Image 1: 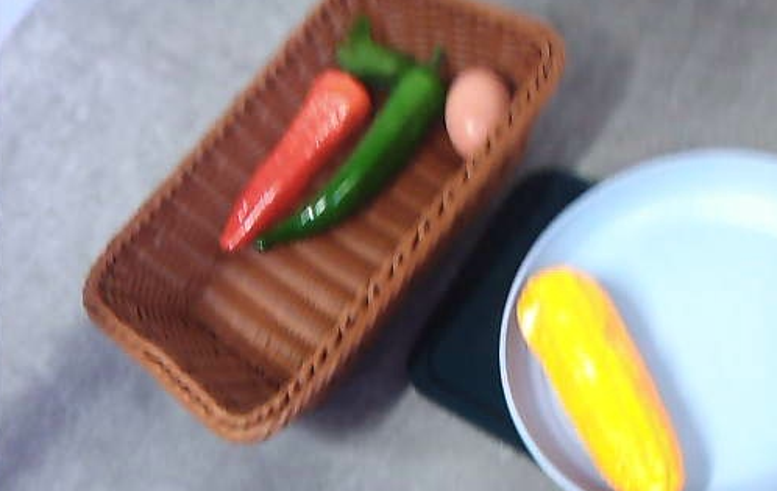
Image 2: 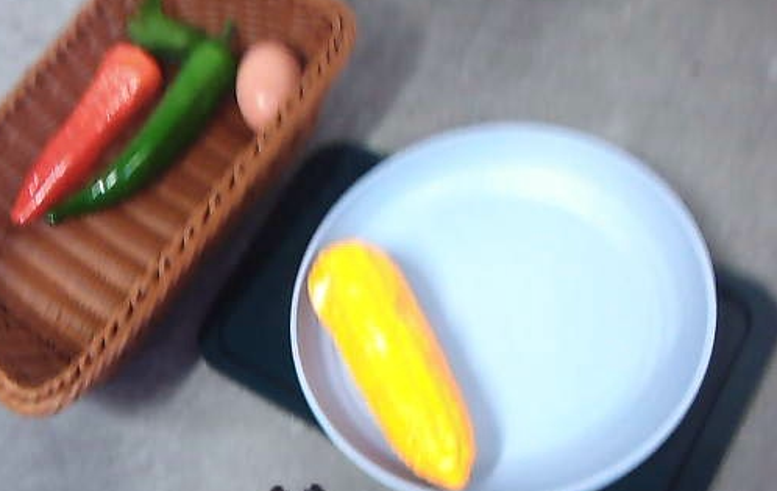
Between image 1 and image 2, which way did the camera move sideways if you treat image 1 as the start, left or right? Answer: right
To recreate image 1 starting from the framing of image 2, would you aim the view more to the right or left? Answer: left
